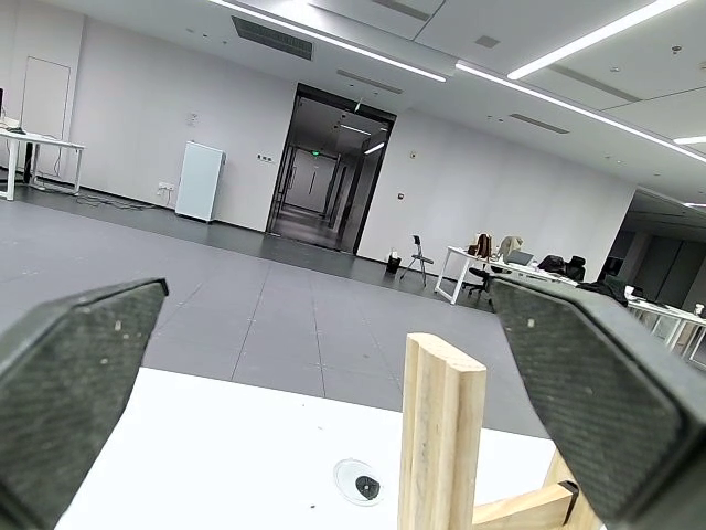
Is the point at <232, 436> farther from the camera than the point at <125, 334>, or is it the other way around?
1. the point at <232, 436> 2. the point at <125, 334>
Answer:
1
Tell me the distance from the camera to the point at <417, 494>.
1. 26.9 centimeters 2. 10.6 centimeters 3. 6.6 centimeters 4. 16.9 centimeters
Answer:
4
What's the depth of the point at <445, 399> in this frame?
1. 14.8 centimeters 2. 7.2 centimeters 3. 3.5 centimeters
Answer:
1
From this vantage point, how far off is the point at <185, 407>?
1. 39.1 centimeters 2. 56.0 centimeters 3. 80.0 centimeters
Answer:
1
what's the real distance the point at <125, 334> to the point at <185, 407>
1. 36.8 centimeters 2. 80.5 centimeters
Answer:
1
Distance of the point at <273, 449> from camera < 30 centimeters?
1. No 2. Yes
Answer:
1
